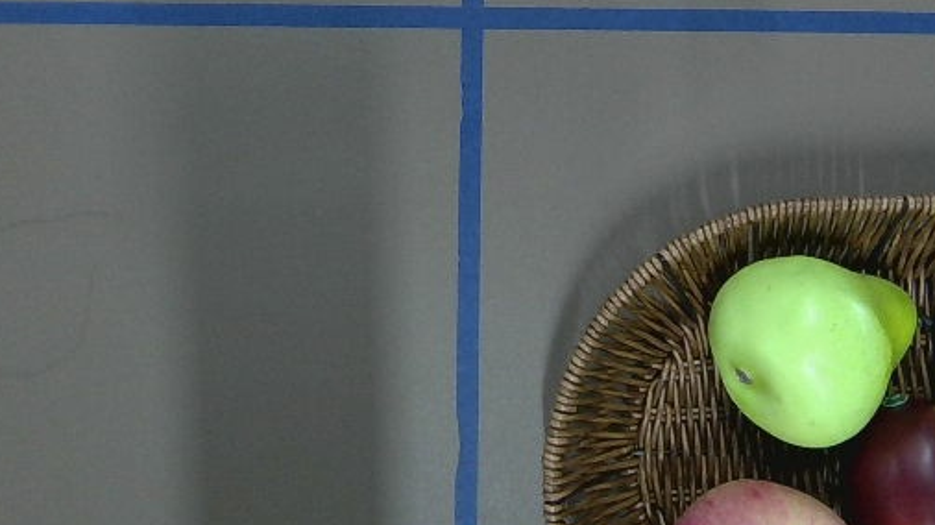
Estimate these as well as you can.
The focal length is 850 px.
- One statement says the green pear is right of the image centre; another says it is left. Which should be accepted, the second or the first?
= the first
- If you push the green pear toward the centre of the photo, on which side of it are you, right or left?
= right
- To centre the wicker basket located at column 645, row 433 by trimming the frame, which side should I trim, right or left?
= left
